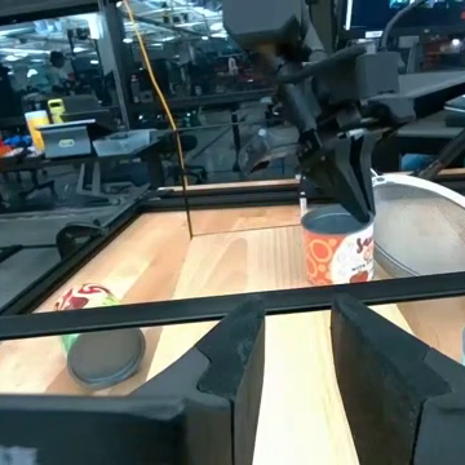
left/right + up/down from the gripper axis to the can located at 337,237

Right by 2.5 in and down by 3.0 in

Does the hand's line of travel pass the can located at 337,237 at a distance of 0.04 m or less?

No

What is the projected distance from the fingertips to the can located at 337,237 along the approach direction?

10.4 in

